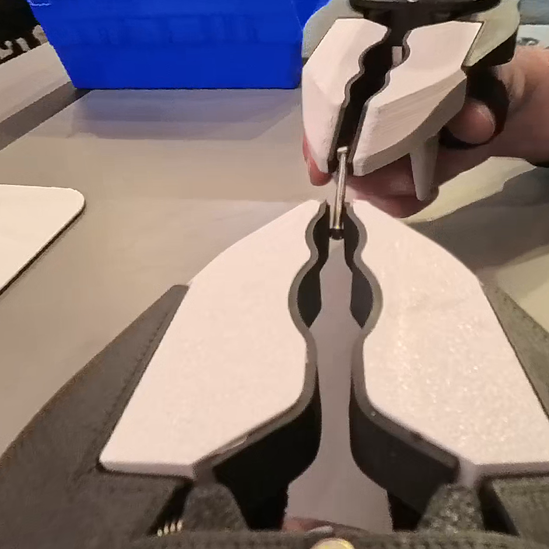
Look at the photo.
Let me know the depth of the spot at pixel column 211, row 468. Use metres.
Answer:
Its depth is about 0.066 m.
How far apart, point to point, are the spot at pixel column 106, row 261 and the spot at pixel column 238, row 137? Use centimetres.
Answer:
Looks like 17.9 cm.
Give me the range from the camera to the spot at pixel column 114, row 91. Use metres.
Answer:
Close to 0.557 m.
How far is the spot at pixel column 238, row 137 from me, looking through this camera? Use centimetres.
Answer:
Close to 43.3 cm.
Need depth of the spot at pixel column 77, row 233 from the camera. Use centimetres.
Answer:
The camera is 34.9 cm from the spot at pixel column 77, row 233.
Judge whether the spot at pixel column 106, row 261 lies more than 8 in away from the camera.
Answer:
Yes
